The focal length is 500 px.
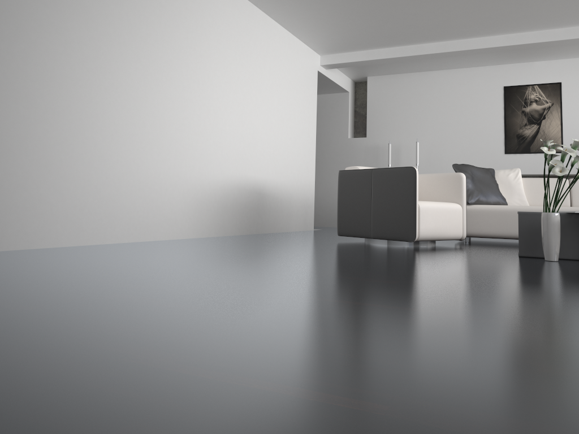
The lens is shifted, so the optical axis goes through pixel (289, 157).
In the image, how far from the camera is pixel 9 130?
9.38 ft

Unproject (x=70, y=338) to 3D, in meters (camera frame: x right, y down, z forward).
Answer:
(-0.46, 0.38, 1.05)

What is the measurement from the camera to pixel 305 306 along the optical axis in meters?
1.47

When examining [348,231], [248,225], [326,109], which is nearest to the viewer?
[348,231]

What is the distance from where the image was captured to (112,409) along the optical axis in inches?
27.4

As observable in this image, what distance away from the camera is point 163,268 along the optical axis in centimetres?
227

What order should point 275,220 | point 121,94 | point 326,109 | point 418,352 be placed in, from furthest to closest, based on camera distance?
point 326,109 → point 275,220 → point 121,94 → point 418,352

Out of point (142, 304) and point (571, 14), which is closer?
point (142, 304)

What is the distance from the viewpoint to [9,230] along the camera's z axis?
2845 millimetres

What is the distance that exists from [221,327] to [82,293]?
636mm

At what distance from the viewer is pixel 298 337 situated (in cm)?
112

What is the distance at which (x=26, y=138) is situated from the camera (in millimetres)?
2951

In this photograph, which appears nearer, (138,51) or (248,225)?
(138,51)

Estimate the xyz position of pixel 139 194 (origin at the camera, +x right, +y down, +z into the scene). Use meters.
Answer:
(-1.14, 0.29, 3.81)

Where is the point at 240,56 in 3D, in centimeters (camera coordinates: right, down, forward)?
(-51, -105, 518)

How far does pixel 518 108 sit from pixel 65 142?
246 inches

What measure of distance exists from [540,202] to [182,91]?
3866 millimetres

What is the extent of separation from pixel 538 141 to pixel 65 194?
629 cm

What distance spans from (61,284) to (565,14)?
225 inches

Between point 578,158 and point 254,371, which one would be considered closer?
point 254,371

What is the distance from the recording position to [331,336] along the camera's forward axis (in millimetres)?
1132

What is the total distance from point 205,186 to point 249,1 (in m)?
2.13

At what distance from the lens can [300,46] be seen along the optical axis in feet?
21.6
